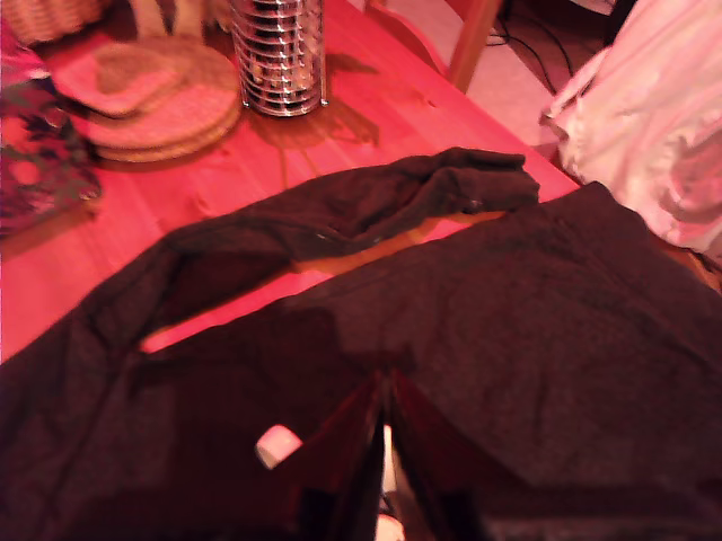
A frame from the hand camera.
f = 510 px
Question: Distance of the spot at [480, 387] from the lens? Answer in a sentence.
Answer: The depth of the spot at [480, 387] is 35.6cm.

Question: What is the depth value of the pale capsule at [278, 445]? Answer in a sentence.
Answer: The camera sees the pale capsule at [278, 445] at a depth of 26.5cm.

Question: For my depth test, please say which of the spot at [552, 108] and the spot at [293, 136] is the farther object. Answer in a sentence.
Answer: In terms of distance to the camera, between the spot at [552, 108] and the spot at [293, 136] the larger belongs to the spot at [552, 108].

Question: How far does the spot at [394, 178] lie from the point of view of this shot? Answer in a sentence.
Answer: From the viewpoint of this photo, the spot at [394, 178] is 46.1cm away.

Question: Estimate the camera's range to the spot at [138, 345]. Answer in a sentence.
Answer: The range from the camera to the spot at [138, 345] is 35.8cm.

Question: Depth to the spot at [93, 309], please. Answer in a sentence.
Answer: From the look of it, the spot at [93, 309] is 34.5cm from the camera.

